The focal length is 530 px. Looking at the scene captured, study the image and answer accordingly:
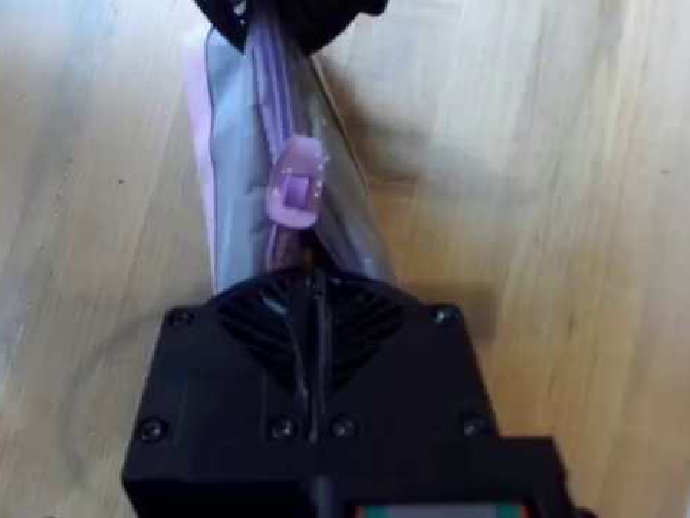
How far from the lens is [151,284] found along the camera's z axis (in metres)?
0.275

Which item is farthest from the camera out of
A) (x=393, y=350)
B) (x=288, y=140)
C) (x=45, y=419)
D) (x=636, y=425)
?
(x=636, y=425)

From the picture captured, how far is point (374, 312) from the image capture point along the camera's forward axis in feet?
0.496

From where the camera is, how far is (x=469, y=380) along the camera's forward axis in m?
0.129

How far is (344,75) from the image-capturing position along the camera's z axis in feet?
0.959

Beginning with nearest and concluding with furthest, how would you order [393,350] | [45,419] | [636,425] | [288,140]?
[393,350] → [288,140] → [45,419] → [636,425]

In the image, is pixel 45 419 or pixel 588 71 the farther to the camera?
pixel 588 71

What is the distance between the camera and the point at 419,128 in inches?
11.61

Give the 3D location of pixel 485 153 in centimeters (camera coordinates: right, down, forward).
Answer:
(7.7, -5.9, 29.8)

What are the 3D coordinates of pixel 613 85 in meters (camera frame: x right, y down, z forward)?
(0.151, -0.098, 0.308)

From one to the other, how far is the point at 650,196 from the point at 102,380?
31.6 cm

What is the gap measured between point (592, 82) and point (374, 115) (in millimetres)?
126

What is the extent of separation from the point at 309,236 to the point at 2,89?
0.206m

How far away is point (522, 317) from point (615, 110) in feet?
0.425

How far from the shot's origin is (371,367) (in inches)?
5.21

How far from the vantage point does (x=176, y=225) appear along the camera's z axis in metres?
0.278

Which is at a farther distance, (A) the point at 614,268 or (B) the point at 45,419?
(A) the point at 614,268

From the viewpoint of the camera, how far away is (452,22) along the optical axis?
0.300 metres

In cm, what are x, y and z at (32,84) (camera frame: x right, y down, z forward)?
(-17.0, -9.5, 27.4)

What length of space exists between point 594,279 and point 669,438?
9.4cm

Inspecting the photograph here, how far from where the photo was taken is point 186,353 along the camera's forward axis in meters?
0.135

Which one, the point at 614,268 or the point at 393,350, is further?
the point at 614,268
